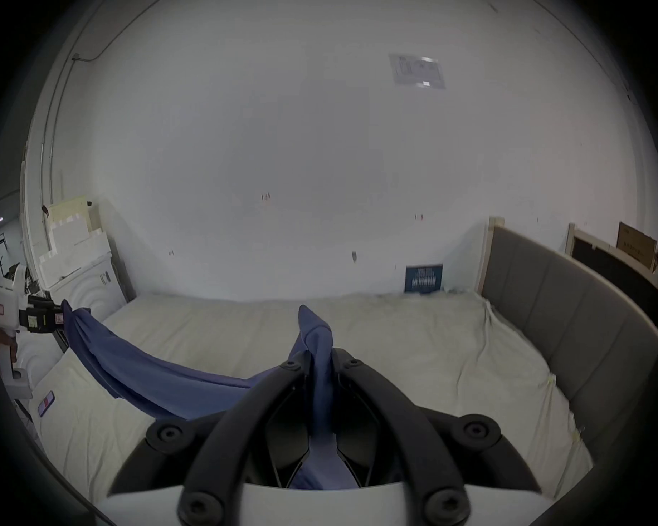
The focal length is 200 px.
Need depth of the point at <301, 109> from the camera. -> about 63.8 cm
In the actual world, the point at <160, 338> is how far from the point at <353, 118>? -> about 117.1 cm
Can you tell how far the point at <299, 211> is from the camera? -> about 79.0 cm
